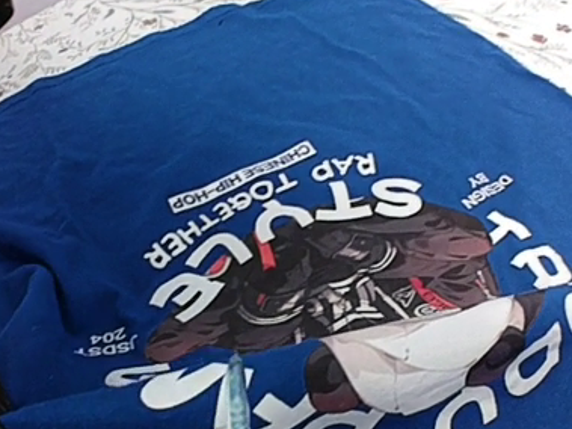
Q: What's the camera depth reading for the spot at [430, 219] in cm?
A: 27.0
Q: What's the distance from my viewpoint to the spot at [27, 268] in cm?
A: 27.6
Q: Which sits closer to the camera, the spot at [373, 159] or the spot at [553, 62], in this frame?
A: spot at [373, 159]
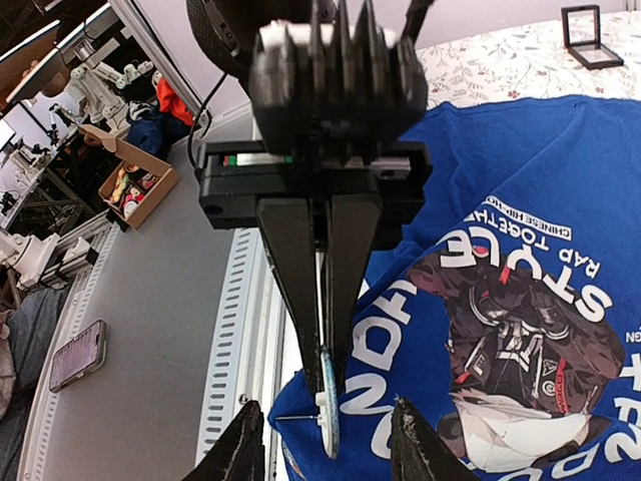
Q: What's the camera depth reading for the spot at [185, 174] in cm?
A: 60.8
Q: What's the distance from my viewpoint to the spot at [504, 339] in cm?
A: 20.2
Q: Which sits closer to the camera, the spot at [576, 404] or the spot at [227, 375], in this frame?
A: spot at [576, 404]
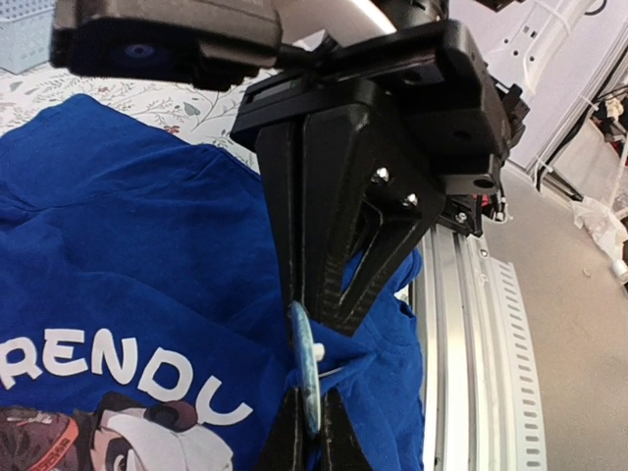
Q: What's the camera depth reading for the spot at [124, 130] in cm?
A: 27.6
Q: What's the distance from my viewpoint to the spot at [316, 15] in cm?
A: 8.5
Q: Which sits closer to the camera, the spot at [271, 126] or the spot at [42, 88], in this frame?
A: spot at [271, 126]
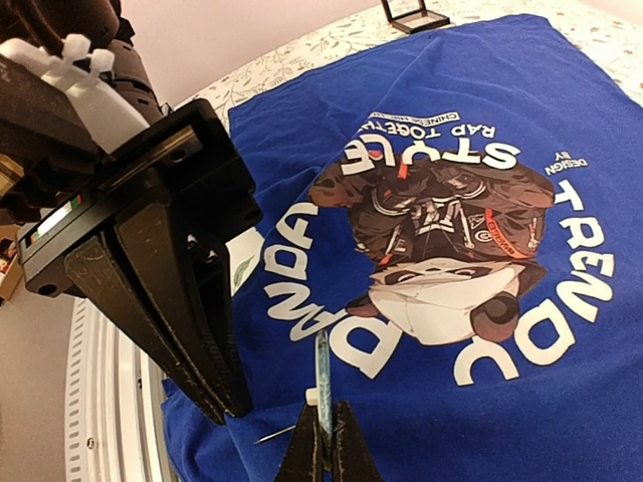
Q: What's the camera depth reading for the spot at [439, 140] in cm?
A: 26.8
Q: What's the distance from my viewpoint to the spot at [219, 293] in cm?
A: 13.8
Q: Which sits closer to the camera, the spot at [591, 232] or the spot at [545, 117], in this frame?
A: spot at [591, 232]
